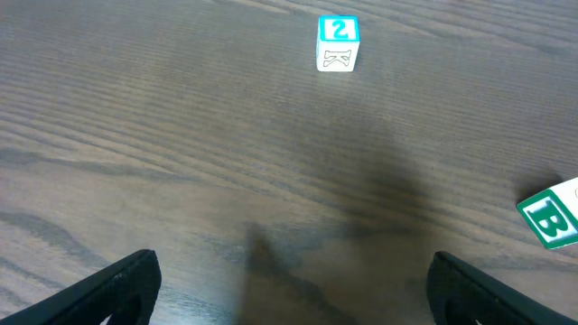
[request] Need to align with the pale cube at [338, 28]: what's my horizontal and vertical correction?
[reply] Slide 1.4 in to the right and 2.6 in up.
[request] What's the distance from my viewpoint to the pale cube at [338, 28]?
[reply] Around 8.6 in.
